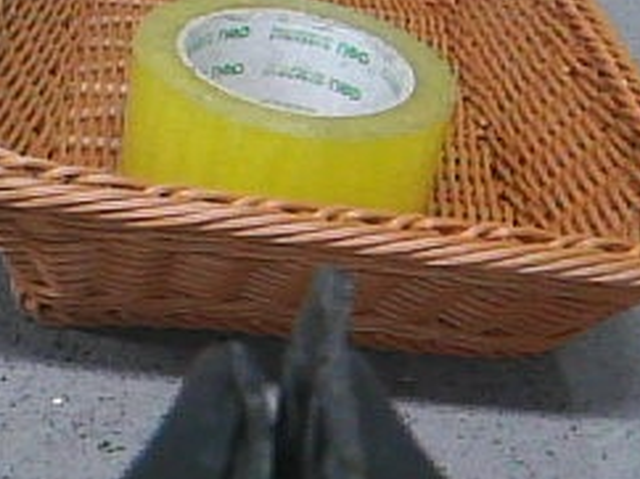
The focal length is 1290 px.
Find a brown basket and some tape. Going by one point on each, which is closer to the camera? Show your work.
Brown basket: at (575, 207), depth ≈ 45.3 cm
Tape: at (223, 115), depth ≈ 39.4 cm
Depths: 39.4 < 45.3
Closer: tape
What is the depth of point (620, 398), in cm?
41.3
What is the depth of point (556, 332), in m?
0.403
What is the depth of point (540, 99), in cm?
51.1
